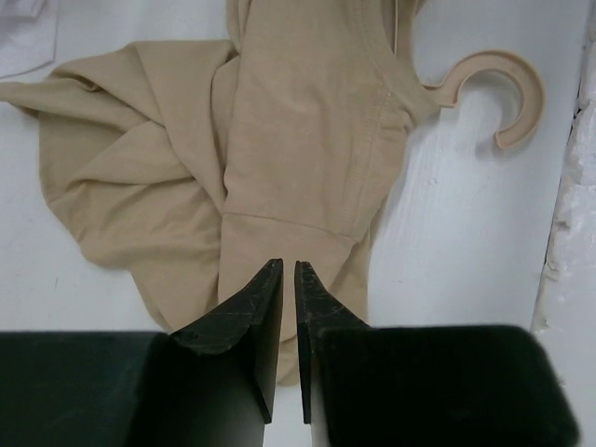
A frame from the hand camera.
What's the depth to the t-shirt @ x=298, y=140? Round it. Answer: About 29 centimeters.
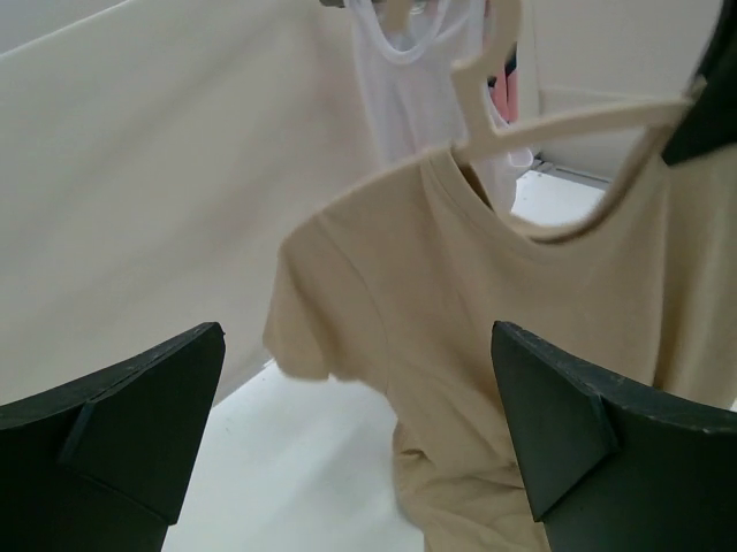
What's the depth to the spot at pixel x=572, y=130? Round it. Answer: About 29 centimeters.
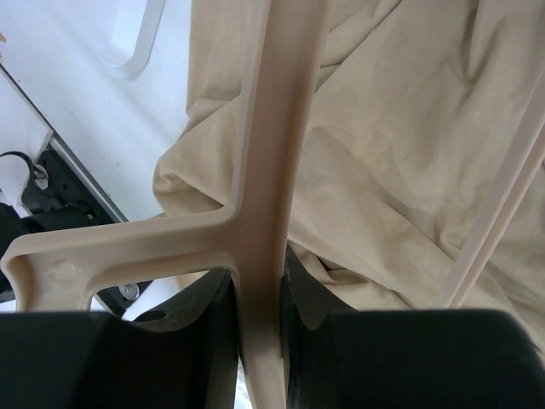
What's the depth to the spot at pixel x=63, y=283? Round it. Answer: About 8 centimeters.
